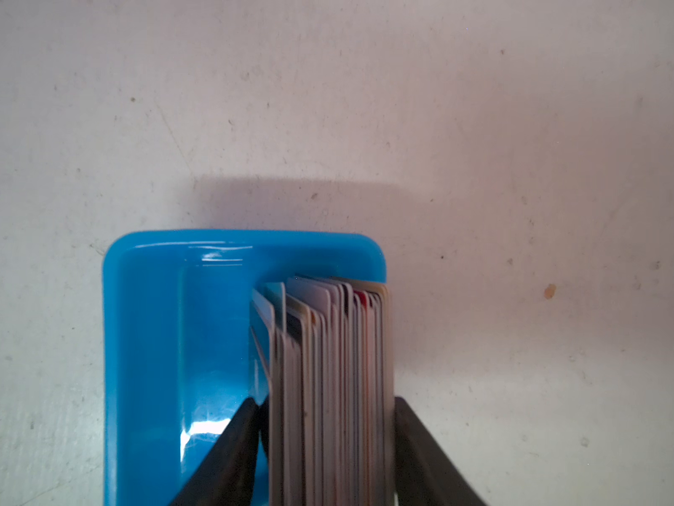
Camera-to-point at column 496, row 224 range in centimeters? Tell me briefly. 15.2 cm.
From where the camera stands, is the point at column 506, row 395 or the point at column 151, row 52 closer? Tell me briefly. The closer one is the point at column 151, row 52.
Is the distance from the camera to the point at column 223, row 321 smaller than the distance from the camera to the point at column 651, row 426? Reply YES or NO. YES
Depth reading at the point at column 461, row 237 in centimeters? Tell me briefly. It's 14.9 cm away.
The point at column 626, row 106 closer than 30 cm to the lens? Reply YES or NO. YES
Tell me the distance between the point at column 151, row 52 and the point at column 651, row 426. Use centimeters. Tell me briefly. 31.3 cm
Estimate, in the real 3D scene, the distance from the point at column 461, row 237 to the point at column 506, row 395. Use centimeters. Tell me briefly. I'd say 8.0 cm.
